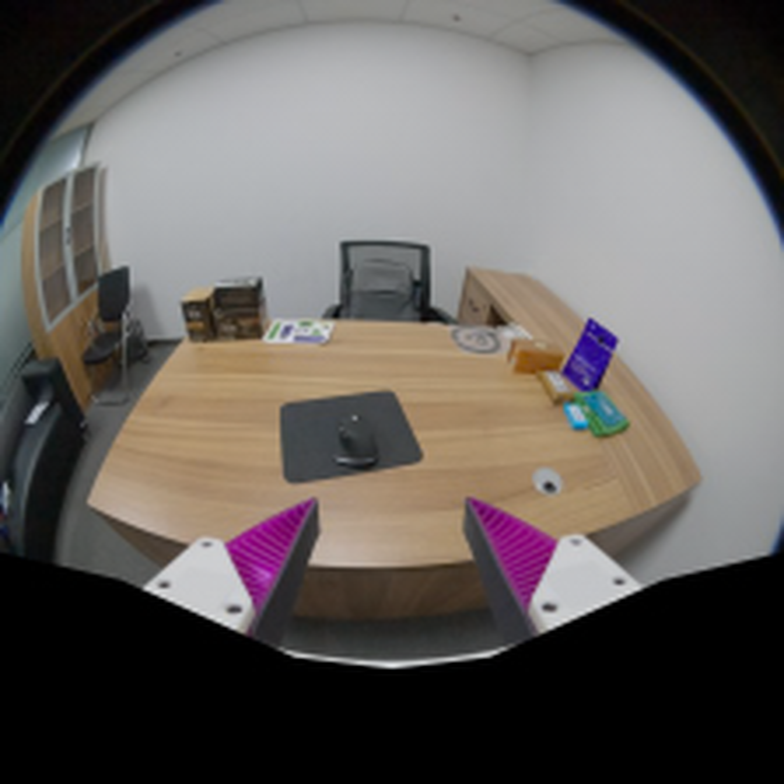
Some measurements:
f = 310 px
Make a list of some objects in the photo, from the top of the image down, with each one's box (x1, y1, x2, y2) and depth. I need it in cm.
- black office chair: [322, 242, 455, 326]; 127.5 cm
- brown cardboard box: [214, 276, 262, 312]; 74.5 cm
- brown cardboard box: [182, 287, 217, 343]; 73.0 cm
- brown cardboard box: [214, 308, 266, 340]; 79.1 cm
- colorful printed paper: [262, 318, 332, 343]; 88.8 cm
- brown cardboard box: [508, 340, 564, 374]; 78.1 cm
- brown cardboard box: [536, 371, 574, 402]; 73.7 cm
- black mouse pad: [280, 392, 424, 483]; 59.2 cm
- black computer mouse: [332, 413, 378, 469]; 53.5 cm

